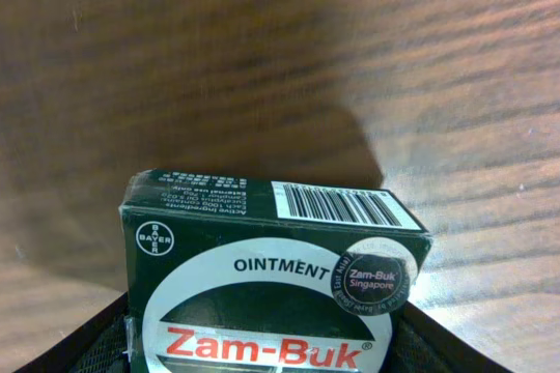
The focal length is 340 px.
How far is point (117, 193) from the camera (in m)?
0.090
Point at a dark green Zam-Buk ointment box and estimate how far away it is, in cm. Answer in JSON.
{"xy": [274, 263], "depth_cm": 6.5}
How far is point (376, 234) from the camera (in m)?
0.065
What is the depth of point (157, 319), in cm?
6.9
